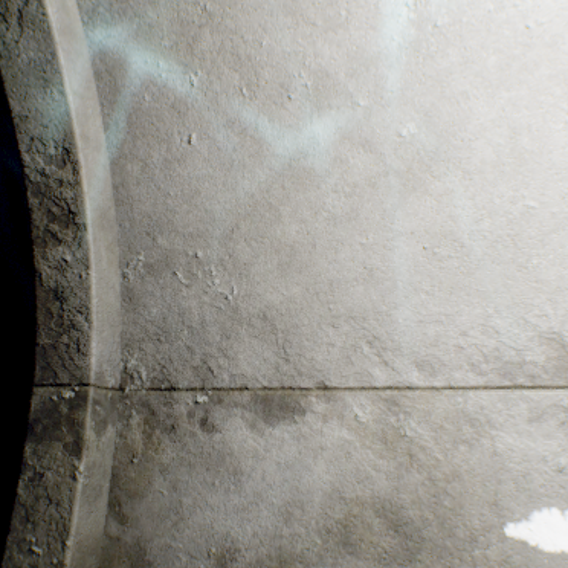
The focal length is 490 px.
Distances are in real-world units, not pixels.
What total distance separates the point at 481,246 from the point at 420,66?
66 cm

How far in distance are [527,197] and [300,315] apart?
0.89 metres

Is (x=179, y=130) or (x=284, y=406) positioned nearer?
(x=284, y=406)

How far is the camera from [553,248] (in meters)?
1.83

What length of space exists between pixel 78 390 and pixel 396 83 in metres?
1.61

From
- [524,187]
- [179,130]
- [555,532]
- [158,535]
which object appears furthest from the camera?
[179,130]

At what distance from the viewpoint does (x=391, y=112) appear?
1878mm

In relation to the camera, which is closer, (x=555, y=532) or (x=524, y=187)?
(x=555, y=532)

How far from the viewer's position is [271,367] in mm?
1907

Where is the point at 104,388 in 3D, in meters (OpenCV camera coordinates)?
(-0.72, 0.42, 1.86)

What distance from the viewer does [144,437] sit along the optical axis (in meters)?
1.89

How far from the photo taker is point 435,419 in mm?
1760

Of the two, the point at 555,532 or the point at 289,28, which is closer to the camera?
the point at 555,532

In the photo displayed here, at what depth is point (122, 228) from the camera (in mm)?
2063

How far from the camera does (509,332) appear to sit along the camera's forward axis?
5.93 ft

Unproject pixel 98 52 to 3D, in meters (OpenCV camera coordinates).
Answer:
(-0.74, -0.89, 1.95)

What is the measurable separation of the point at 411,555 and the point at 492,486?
356 mm

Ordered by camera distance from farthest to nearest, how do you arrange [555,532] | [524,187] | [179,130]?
[179,130]
[524,187]
[555,532]

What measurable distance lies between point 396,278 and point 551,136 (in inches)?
27.0

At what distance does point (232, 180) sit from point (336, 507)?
4.26 ft

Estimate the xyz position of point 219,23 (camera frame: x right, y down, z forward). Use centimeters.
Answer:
(-25, -94, 188)

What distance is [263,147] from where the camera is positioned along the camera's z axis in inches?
77.0

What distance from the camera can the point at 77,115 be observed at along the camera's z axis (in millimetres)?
1828
